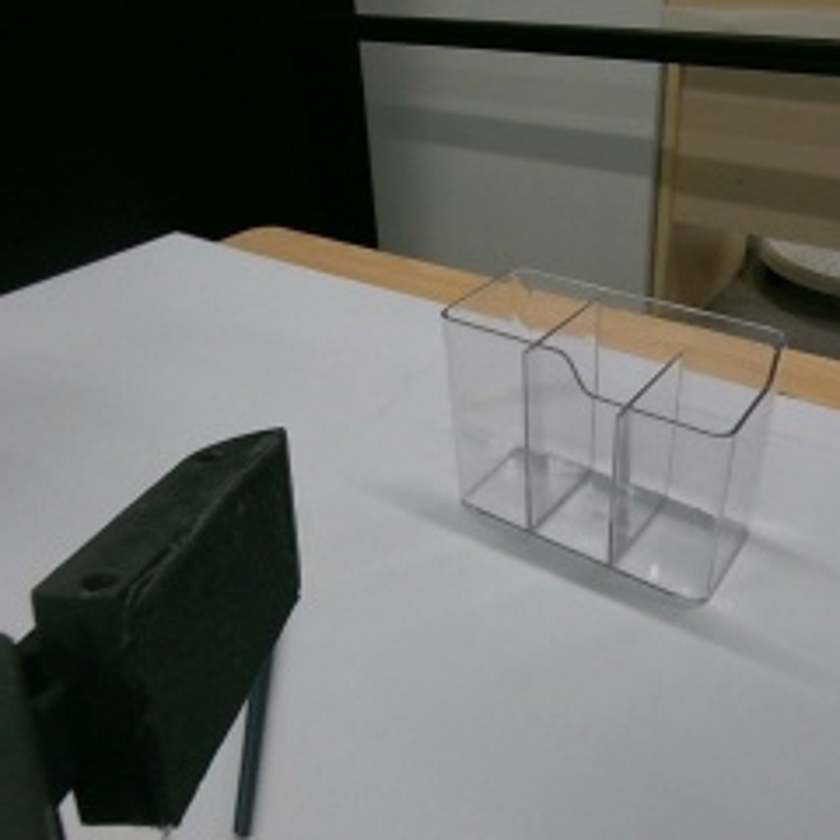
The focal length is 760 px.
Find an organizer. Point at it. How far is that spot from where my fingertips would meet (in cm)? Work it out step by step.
Where the fingertips would meet: pixel (590, 464), depth ≈ 11.2 cm
Organizer: pixel (600, 432), depth ≈ 29.2 cm
Forward = object depth - fingertip depth = 29.2 - 11.2 = 18.0 cm
Right of the fingertips ≈ 1.8 cm
Down from the fingertips ≈ -0.2 cm
Straight-line distance = √(forward² + right² + down²) = √(18.0² + 1.8² + (-0.2)²) = 18.1 cm
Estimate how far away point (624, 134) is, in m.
1.49
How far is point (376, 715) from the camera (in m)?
0.27
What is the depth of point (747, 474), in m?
0.29
